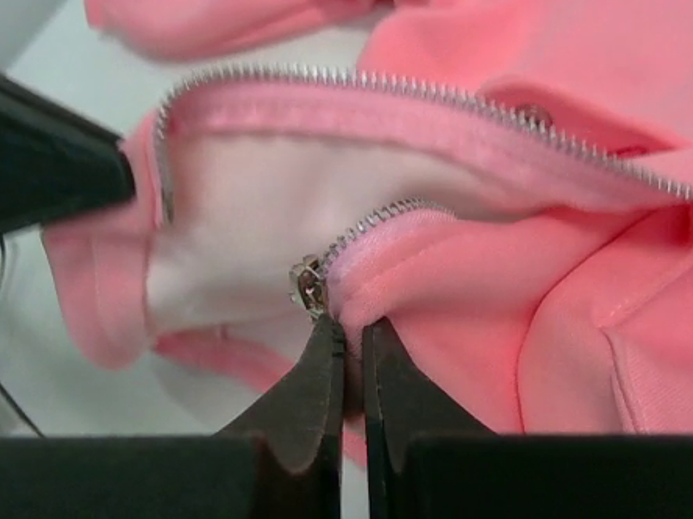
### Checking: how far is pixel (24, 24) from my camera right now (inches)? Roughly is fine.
Close to 27in.

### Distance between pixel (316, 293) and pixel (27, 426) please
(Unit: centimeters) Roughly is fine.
Estimated: 29cm.

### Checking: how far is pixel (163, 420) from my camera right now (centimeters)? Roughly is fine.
Somewhere near 32cm.

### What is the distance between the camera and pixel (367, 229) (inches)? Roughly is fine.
Close to 6in.

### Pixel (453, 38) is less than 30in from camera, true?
yes

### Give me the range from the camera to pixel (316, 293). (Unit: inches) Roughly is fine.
About 6in.

